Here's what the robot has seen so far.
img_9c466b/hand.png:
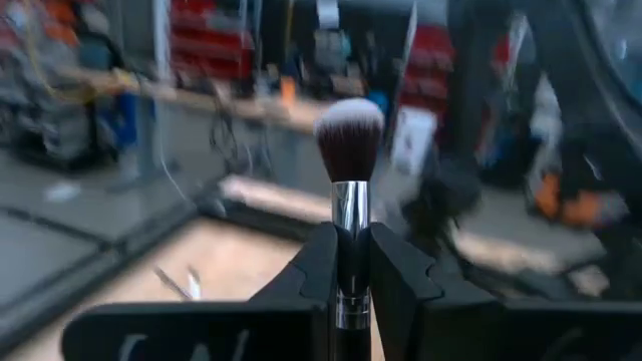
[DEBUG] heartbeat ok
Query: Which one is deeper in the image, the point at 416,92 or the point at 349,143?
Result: the point at 416,92
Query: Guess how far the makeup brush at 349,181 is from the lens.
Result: 10.4 centimetres
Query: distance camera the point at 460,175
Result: 42.0 centimetres
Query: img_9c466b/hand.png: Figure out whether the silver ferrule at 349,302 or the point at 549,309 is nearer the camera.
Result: the point at 549,309
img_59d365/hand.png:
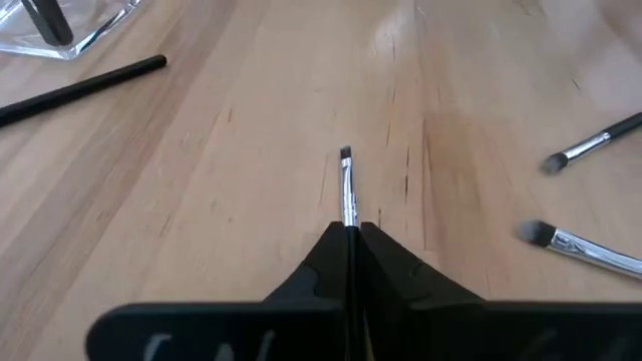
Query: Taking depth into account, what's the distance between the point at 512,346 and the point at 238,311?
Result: 3.0 centimetres
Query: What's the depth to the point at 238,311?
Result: 3.5 centimetres
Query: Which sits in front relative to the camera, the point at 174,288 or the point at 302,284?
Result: the point at 302,284
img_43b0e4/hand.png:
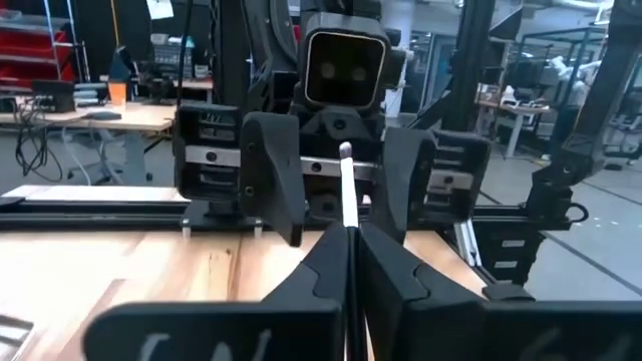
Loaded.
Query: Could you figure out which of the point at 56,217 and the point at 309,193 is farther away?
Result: the point at 56,217
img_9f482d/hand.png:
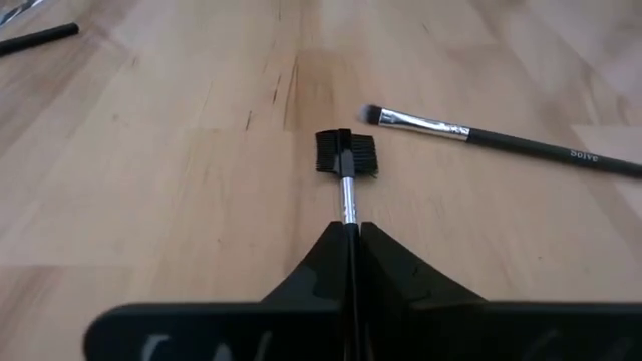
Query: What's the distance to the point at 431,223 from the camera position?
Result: 9.2 centimetres
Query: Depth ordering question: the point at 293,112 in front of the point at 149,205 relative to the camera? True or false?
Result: false
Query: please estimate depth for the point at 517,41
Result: 15.0 centimetres
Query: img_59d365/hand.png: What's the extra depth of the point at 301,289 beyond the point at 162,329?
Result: 2.9 centimetres
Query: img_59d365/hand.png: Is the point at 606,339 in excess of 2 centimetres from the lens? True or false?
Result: true
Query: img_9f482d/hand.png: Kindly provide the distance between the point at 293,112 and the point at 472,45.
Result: 9.2 centimetres
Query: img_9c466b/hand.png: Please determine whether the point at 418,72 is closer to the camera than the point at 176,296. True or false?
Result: false
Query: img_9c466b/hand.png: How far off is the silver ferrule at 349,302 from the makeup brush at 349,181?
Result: 3.7 centimetres
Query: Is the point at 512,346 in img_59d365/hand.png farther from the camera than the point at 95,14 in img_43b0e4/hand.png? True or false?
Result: false
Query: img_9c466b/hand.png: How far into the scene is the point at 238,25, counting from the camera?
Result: 407.8 centimetres
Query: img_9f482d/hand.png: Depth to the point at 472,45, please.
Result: 14.5 centimetres
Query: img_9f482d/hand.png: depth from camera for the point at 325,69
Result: 12.7 centimetres
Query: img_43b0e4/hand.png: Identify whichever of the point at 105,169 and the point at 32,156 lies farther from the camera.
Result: the point at 105,169
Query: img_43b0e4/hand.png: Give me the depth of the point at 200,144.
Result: 19.0 centimetres
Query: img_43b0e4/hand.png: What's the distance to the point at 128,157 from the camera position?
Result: 197.3 centimetres
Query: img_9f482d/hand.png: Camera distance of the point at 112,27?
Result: 13.1 centimetres
